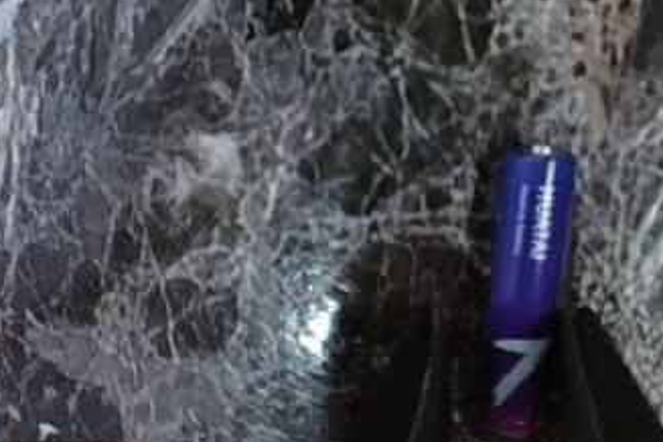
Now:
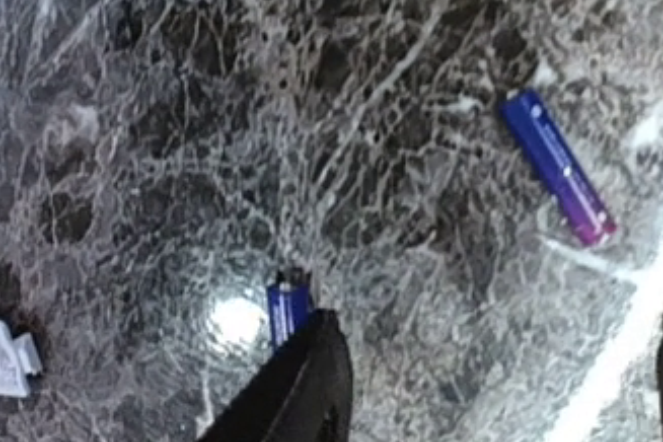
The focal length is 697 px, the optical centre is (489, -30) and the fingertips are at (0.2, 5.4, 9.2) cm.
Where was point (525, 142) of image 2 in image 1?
out of view
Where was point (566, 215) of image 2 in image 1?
out of view
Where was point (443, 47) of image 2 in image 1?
out of view
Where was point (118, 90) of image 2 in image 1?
[275, 103]
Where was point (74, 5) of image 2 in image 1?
out of view
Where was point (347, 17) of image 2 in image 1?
out of view
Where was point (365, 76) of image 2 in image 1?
out of view
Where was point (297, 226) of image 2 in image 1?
[607, 302]
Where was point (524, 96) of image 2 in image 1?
out of view
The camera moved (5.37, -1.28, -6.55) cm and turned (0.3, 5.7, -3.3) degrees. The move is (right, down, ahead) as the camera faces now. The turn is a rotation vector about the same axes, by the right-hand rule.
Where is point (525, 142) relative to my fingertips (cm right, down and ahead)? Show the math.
In image 1: out of view, so can't triangulate
Depth by eye ≈ 16.3 cm
Right of the camera = (x - centre x) × depth / focal length = (525 - 489) × 16.3 / 697 = 0.8 cm
Down from the camera = (y - centre y) × depth / focal length = (142 - (-30)) × 16.3 / 697 = 4.0 cm
From the fingertips = (right, down, depth) - fingertips = (0.8, 4.0, 16.3) - (0.2, 5.4, 9.2) = (0.6, -1.4, 7.1) cm
Between the fingers? no
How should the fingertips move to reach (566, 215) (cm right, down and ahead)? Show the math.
In image 1: out of view, so can't triangulate
Depth by eye ≈ 16.1 cm
Right of the camera ≈ 1.9 cm
Down from the camera ≈ 5.9 cm
From the fingertips = (right, down, depth) - fingertips = (1.9, 5.9, 16.1) - (0.2, 5.4, 9.2) = (1.7, 0.5, 6.9) cm
Between the fingers? no
